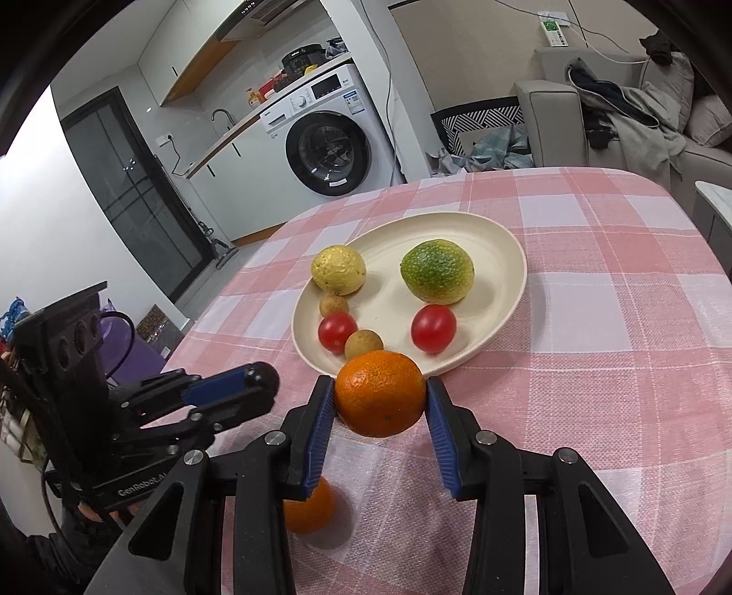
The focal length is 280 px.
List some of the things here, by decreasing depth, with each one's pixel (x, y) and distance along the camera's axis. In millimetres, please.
- white washing machine: [330, 135]; 1282 mm
- green yellow fruit: [338, 270]; 237 mm
- cream oval plate: [384, 305]; 237 mm
- green yellow fruit: [329, 304]; 229 mm
- red cherry tomato: [334, 331]; 202 mm
- green yellow fruit: [362, 342]; 181 mm
- green yellow fruit: [438, 271]; 179 mm
- red cherry tomato: [433, 327]; 169 mm

